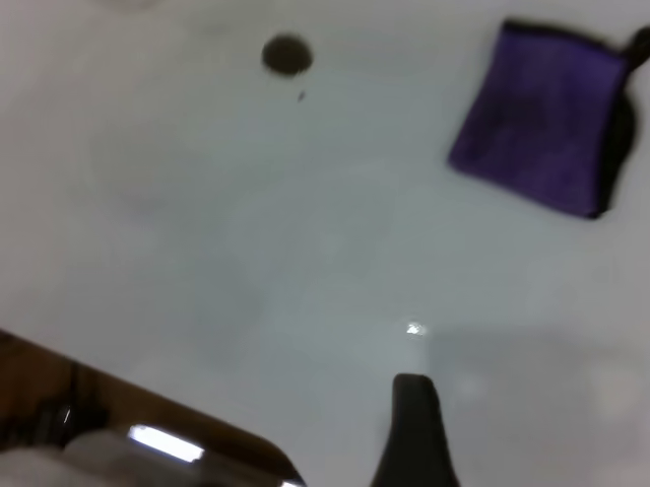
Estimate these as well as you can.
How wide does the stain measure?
38 mm
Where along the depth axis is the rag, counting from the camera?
431 mm
